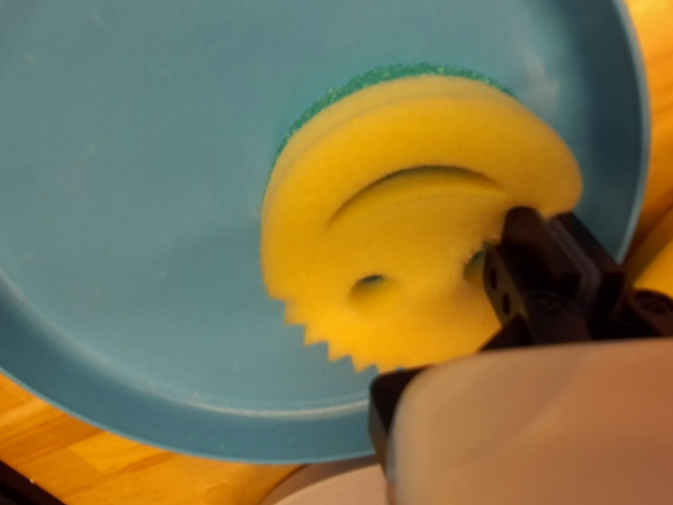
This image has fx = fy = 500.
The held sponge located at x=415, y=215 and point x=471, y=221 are 2 centimetres apart.
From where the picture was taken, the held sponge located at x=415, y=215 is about 15 centimetres away.
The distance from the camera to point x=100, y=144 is 17 centimetres.
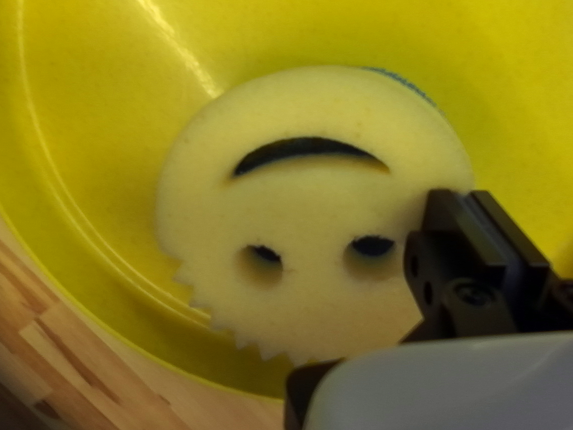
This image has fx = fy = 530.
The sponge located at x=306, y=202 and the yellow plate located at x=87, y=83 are 10 centimetres apart.
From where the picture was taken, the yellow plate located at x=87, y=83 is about 20 centimetres away.
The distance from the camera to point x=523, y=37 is 18 centimetres.
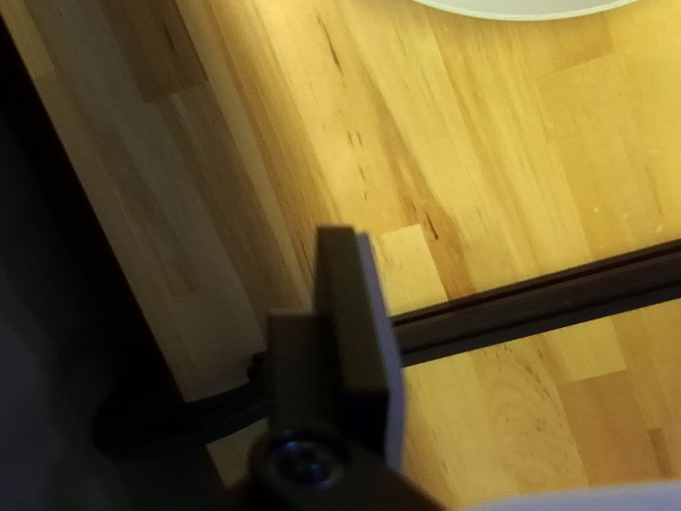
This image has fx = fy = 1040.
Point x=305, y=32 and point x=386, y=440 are 38 centimetres apart.
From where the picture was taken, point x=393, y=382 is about 11 centimetres away.
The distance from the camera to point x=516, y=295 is 51 centimetres.
